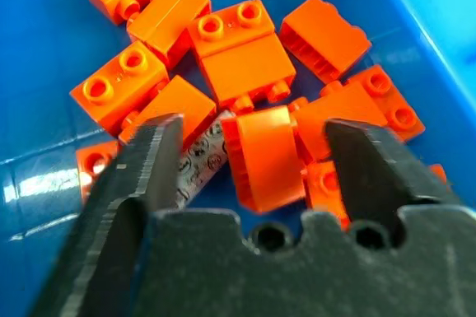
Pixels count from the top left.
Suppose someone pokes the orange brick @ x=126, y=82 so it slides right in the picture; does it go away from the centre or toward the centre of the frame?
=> toward the centre
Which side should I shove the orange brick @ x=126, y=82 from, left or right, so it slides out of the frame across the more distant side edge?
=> left
